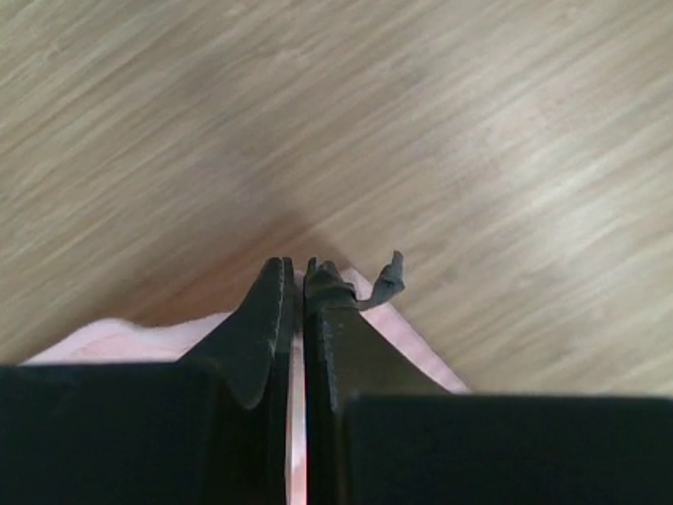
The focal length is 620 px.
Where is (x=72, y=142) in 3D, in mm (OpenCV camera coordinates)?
(-103, -43, 236)

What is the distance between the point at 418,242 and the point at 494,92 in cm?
6.3

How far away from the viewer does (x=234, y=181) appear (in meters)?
0.239

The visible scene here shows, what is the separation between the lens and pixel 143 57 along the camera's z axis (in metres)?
0.228

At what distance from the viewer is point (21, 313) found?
0.254m

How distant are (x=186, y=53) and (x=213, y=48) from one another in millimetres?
10

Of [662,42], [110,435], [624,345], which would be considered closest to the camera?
[110,435]

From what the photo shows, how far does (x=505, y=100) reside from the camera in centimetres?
23.0

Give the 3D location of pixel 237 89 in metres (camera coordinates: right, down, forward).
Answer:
(-0.038, -0.062, 0.230)

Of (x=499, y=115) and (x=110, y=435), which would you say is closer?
(x=110, y=435)

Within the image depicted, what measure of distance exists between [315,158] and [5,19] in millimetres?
129

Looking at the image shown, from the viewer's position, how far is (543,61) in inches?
8.89

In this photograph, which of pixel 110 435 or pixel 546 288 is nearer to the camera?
pixel 110 435

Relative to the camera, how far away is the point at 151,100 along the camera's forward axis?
23.2 cm

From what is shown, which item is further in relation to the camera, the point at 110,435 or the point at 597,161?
the point at 597,161

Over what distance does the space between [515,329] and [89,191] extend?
6.98 inches

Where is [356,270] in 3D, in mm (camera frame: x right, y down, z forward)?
(8, 7, 247)

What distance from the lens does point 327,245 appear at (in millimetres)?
245

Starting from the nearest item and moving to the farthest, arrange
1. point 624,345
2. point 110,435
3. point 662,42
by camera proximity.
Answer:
point 110,435, point 662,42, point 624,345

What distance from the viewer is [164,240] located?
0.805ft

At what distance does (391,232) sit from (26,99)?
15.1 cm

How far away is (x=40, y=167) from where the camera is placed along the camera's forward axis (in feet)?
0.783

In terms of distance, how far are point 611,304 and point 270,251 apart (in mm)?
136
